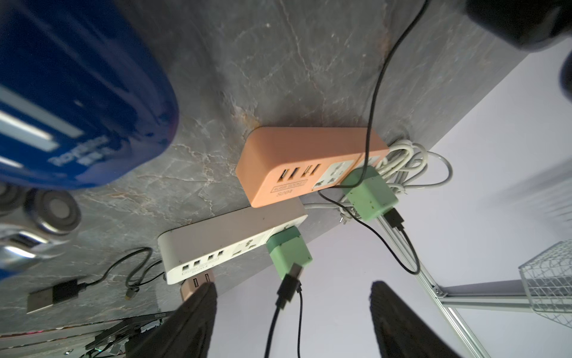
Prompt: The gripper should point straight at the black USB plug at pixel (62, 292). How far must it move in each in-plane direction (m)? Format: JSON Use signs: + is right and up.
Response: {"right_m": -0.173, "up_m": -0.056}

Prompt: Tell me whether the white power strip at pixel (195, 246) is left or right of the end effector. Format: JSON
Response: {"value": "left"}

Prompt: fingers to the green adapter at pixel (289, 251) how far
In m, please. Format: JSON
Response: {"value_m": 0.144}

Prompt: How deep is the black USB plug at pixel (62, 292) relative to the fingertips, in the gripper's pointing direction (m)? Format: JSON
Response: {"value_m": 0.037}

